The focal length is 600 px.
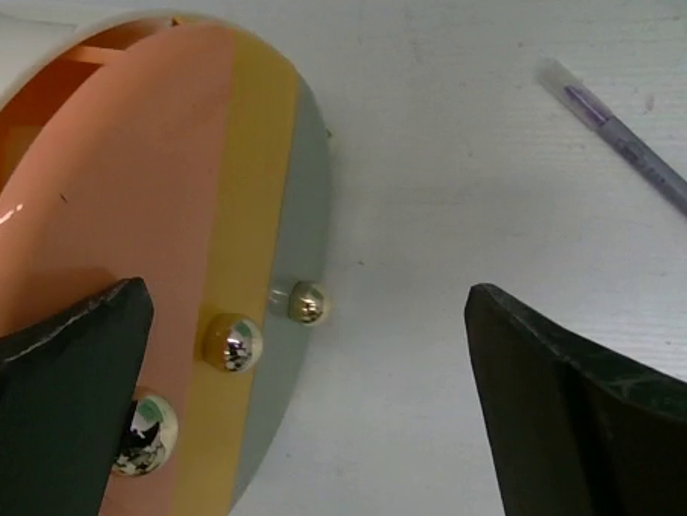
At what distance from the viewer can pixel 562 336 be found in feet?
0.352

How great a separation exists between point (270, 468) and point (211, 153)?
0.885 ft

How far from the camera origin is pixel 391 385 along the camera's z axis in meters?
0.354

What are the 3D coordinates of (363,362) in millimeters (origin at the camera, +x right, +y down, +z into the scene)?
(12, 62, 358)

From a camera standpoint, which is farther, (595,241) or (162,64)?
(595,241)

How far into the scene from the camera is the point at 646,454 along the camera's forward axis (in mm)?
68

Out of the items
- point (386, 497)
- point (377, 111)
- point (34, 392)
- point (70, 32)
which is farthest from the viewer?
point (386, 497)

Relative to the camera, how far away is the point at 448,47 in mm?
316

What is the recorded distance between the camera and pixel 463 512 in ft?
1.150

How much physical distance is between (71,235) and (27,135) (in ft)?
0.099

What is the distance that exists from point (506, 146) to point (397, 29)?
88 mm

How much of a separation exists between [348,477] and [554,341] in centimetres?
29.6

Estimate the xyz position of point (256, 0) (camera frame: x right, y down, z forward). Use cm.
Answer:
(-5.2, -15.5, 34.8)

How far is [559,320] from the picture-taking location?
12.54 inches

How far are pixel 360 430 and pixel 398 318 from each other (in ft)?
0.245

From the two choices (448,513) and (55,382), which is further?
(448,513)

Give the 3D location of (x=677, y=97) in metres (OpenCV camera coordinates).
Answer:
(0.161, -0.077, 0.286)

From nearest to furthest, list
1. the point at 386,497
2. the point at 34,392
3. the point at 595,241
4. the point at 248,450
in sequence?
the point at 34,392 < the point at 248,450 < the point at 595,241 < the point at 386,497

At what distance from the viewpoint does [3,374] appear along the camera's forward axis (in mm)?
87

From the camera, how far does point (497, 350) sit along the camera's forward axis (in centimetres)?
12.7

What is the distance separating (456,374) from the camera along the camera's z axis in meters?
0.341

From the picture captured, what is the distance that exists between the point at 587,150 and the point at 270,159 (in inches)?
6.79

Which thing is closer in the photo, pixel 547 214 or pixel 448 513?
pixel 547 214
